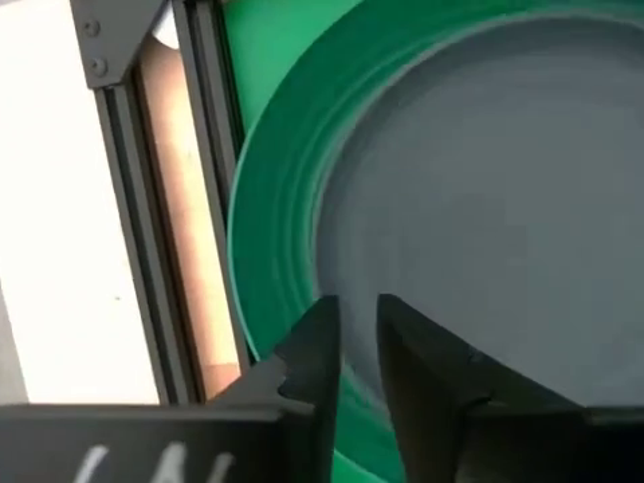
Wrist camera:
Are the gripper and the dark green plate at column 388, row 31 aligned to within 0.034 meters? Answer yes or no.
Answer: No
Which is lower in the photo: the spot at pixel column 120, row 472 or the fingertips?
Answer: The spot at pixel column 120, row 472
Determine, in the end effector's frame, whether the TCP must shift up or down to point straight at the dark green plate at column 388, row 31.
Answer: up
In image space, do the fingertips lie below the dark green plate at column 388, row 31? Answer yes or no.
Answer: Yes
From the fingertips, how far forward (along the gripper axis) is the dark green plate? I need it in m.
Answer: 0.115
